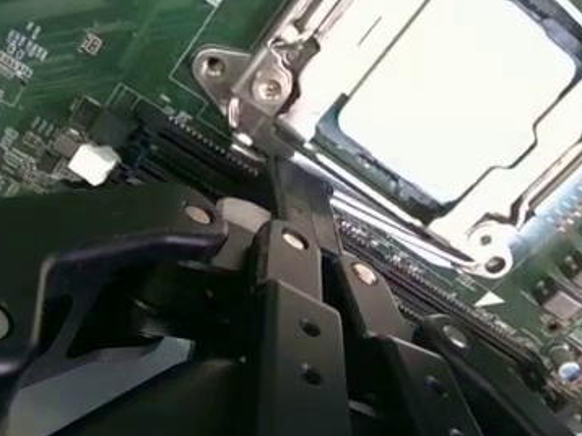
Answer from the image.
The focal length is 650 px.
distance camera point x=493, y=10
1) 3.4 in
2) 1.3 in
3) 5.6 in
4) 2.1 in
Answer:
3)
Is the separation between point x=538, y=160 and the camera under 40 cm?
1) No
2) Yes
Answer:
2)
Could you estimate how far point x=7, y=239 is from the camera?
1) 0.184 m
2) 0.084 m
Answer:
2)
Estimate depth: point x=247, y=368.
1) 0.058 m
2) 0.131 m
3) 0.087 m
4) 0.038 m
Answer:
3)
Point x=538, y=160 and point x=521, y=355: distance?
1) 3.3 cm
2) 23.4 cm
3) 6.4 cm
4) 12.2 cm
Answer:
3)
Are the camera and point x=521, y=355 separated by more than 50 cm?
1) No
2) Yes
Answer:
1)
